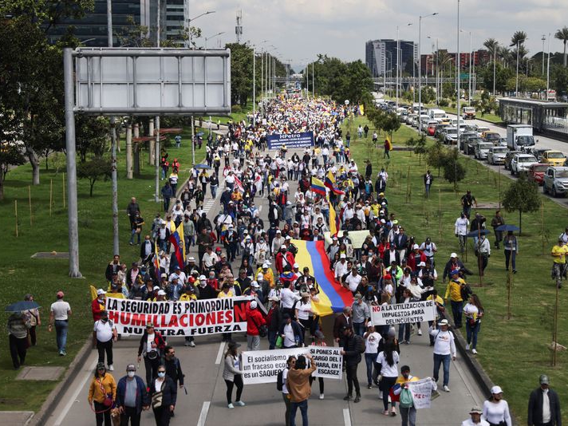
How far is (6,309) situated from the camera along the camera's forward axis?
768 inches

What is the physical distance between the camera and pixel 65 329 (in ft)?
68.5

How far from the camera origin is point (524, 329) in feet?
77.5

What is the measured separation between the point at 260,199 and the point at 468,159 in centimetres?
2366

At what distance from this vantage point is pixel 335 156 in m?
64.3

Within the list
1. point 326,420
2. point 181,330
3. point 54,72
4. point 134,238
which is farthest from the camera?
point 54,72

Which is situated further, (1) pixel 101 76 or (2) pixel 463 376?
(1) pixel 101 76

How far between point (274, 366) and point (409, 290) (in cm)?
501

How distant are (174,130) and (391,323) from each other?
32.2 m

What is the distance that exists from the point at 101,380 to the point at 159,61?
15.8m

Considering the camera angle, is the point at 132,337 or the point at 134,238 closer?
the point at 132,337

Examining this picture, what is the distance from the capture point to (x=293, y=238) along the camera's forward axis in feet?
98.8

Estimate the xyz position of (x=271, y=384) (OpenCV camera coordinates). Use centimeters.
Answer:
(-23, 323, 1923)

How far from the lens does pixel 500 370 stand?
19.9m

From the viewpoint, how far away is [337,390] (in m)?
18.9

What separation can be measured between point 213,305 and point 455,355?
522 centimetres

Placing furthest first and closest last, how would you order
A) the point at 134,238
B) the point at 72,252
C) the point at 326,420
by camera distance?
1. the point at 134,238
2. the point at 72,252
3. the point at 326,420

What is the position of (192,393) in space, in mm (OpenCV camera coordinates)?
(-1673, 3309, 18623)

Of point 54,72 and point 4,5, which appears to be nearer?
point 54,72

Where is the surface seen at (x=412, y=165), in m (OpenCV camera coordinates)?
(8.57, -3.18, 68.22)

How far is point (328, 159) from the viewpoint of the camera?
63628 millimetres

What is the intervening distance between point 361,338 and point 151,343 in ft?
12.7

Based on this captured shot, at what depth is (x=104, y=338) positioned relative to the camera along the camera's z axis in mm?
19573
